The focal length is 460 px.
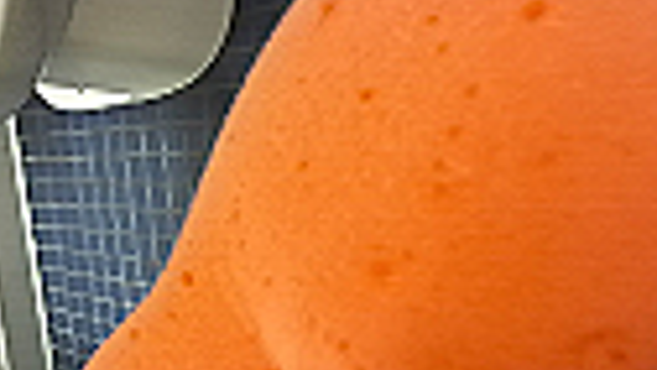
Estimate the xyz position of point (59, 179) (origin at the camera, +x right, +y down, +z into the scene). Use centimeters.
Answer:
(-60.9, -1.3, 97.5)

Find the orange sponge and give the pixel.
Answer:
(466, 205)

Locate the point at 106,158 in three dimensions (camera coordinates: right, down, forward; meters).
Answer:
(-0.454, -0.054, 0.893)

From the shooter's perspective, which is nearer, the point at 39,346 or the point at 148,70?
the point at 148,70

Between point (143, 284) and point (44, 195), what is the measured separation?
1.185ft

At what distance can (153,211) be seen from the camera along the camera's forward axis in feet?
2.800

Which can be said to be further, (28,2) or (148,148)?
(148,148)

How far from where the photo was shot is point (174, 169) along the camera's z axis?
81.2cm

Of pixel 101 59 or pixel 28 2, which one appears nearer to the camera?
pixel 28 2

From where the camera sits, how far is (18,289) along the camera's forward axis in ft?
3.379

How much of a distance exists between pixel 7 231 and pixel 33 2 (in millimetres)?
831

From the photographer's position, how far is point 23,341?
3.407ft

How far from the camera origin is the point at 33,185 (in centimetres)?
102.5

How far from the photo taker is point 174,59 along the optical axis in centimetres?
69.1

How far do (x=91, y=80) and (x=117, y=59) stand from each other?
0.057 m

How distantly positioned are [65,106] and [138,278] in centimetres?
38.2

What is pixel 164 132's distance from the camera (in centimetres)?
81.1

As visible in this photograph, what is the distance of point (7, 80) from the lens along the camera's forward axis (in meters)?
0.424
